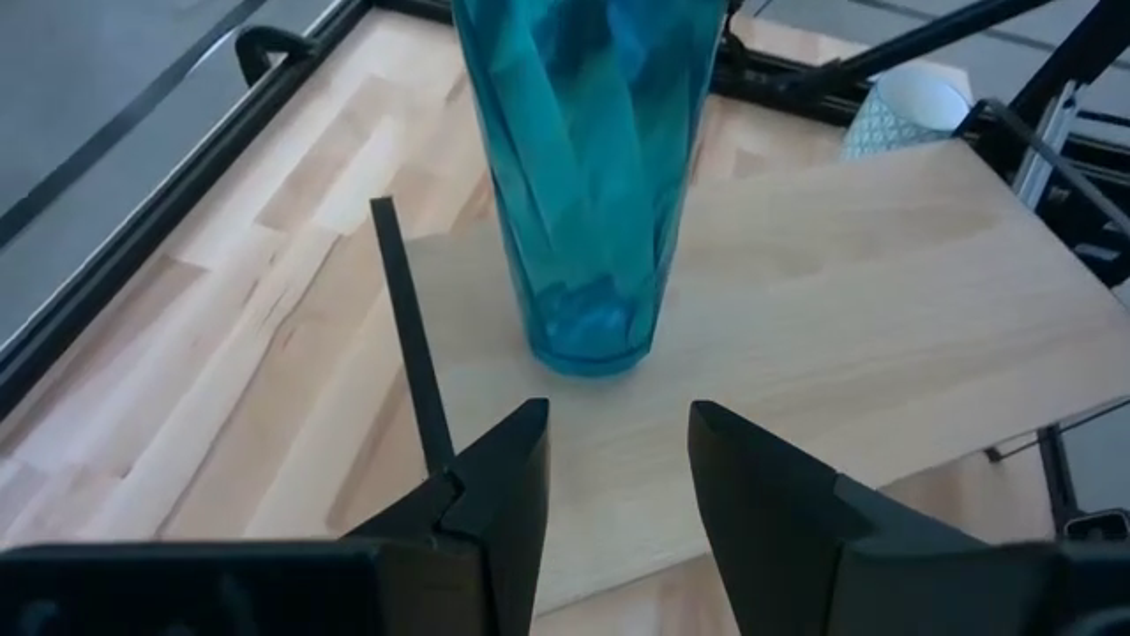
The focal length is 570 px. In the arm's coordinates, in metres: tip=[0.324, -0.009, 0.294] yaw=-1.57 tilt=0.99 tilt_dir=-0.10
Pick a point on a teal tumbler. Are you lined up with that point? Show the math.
Teal tumbler: at (587, 68)
Going straight down, the gripper lands at: (547, 587)
Error right in the picture ≈ -0.007 m (as if seen from straight overhead; perspective puts the point's pixel right of the landing spot)
Error up in the picture ≈ 0.101 m
Picture right, in the arm's axes = (cos(yaw), sin(yaw)) = (cos(-1.57), sin(-1.57)) = (0.001, -1.000)
Picture up, in the arm's axes = (-sin(yaw), cos(yaw)) = (1.000, 0.001)
Move = error right * picture right + error up * picture up = -0.007 * (0.001, -1.000) + 0.101 * (1.000, 0.001) = (0.101, 0.007) m
Target = tip + move = (0.324, -0.009) + (0.101, 0.007) = (0.425, -0.002) m
Distance to move = sqrt(0.101^2 + 0.007^2) = 0.101 m
Lined up (within 0.02 m)? 0.101 >= 0.02, so no
